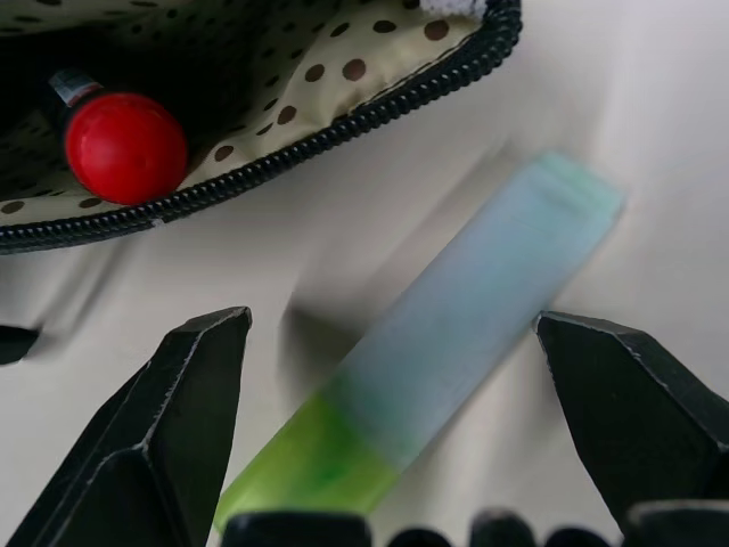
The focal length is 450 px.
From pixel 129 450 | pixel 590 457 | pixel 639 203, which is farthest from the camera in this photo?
pixel 639 203

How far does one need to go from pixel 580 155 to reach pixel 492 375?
0.213ft

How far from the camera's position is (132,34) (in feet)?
0.436

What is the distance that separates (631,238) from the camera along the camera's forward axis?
0.113 metres

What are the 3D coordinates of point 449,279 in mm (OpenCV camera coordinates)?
(22, 2, 111)

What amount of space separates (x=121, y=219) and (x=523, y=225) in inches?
3.74

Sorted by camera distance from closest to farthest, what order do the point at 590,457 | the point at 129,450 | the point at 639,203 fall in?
the point at 129,450, the point at 590,457, the point at 639,203

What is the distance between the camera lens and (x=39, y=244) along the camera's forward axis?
0.100 meters

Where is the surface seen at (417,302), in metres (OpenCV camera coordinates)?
(0.014, 0.007, 0.110)

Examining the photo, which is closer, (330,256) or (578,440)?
(578,440)

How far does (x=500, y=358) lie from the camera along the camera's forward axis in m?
0.108

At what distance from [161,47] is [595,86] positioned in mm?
129

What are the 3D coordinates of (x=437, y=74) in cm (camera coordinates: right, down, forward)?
(1.5, -3.6, 8.2)

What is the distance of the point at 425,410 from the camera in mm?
102

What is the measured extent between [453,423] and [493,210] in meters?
0.055

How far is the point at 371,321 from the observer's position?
119 mm

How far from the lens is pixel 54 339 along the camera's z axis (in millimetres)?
141

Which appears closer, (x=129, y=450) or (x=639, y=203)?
(x=129, y=450)

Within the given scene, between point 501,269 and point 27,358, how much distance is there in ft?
0.480

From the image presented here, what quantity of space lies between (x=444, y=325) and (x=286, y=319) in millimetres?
44

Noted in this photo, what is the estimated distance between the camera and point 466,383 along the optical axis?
0.103m

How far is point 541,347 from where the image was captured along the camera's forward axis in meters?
0.108

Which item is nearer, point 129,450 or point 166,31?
point 129,450
